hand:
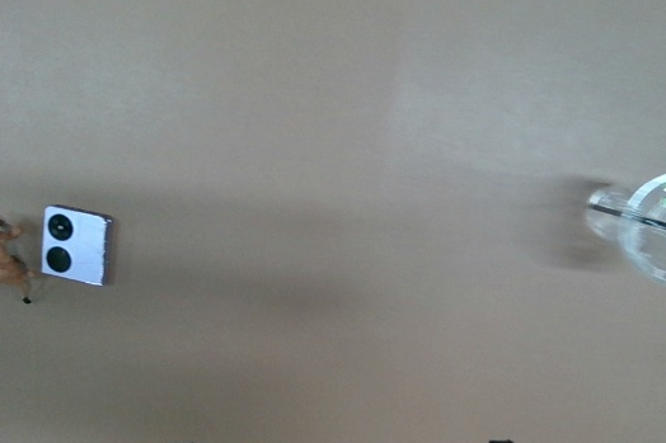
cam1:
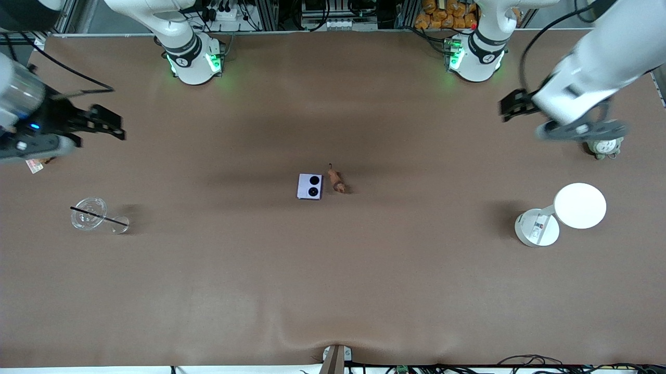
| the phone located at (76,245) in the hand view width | 8.4 cm |
